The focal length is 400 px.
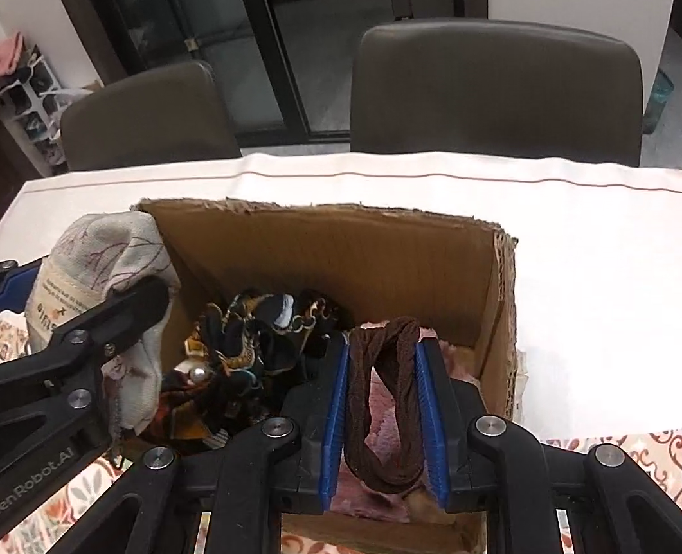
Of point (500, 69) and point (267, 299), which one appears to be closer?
point (267, 299)

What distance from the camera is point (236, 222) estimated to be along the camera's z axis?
0.744ft

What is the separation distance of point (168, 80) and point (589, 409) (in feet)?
2.045

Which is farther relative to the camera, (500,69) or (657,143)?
(657,143)

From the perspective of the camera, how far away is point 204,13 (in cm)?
118.4

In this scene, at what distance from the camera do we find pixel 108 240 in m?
0.135

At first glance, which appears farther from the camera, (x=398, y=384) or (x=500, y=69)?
(x=500, y=69)

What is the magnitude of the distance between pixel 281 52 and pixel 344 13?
1.626m

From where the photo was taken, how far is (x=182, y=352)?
0.297 meters

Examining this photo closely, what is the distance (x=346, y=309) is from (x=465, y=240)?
114 mm

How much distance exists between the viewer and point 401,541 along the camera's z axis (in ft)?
0.402

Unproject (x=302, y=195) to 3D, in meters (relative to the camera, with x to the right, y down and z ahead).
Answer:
(-0.043, -0.088, 0.425)

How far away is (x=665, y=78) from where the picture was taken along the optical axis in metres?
1.092

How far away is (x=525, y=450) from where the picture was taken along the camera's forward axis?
66mm

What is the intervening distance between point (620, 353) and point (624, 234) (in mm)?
127

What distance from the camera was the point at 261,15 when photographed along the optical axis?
45.12 inches

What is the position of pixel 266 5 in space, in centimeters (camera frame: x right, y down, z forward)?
(-28.2, -91.9, 111.2)
